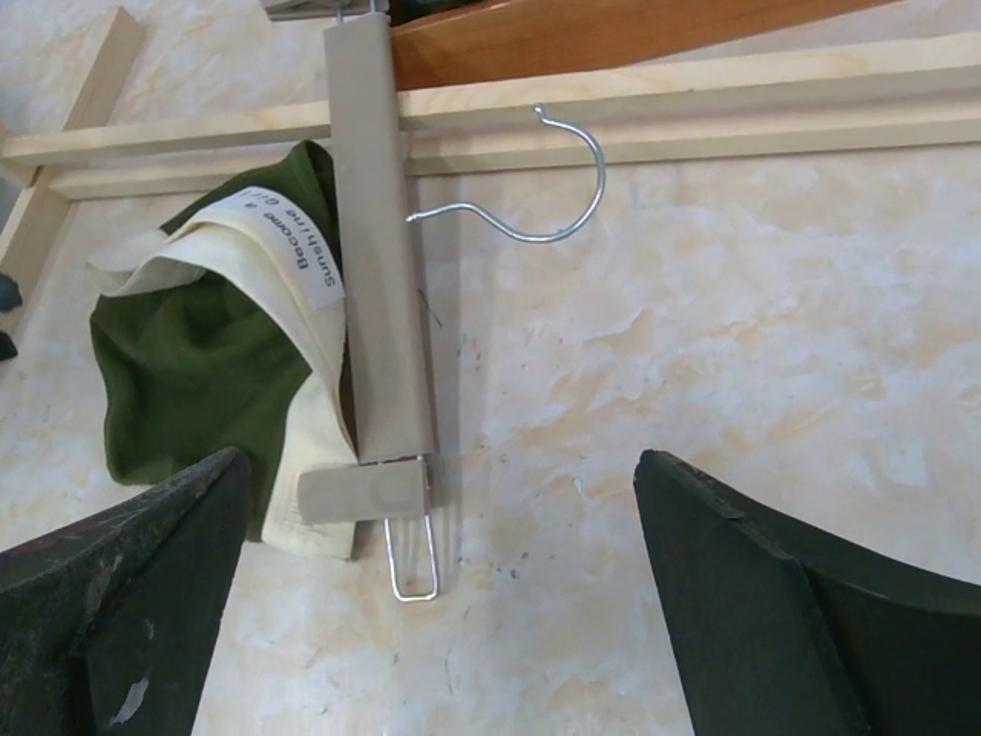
- the metal hook at x=505, y=229 horizontal side vs hand: Right.
- gripper advance to level with the metal hook at x=505, y=229: 6 inches.
- lateral correction for the cloth at x=215, y=321: Left.
